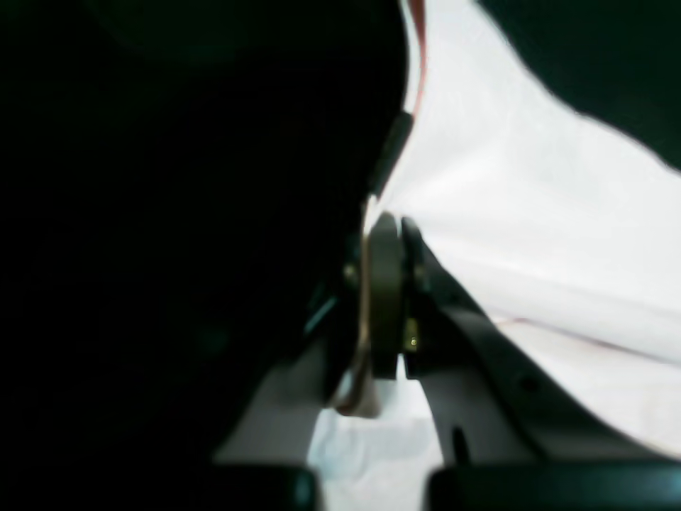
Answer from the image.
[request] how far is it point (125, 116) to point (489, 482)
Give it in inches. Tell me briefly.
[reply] A string stretched from point (125, 116) to point (489, 482) would measure 7.0in.
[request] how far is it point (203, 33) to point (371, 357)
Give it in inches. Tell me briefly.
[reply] A string stretched from point (203, 33) to point (371, 357) would measure 5.8in.
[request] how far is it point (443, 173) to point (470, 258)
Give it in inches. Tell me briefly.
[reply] A string stretched from point (443, 173) to point (470, 258) would measure 1.4in.
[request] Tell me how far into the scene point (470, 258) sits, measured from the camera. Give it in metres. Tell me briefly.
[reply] In camera coordinates, point (470, 258) has a depth of 0.145m.
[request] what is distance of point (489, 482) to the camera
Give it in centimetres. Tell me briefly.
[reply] Point (489, 482) is at a depth of 3.9cm.
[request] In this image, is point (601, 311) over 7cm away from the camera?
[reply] Yes
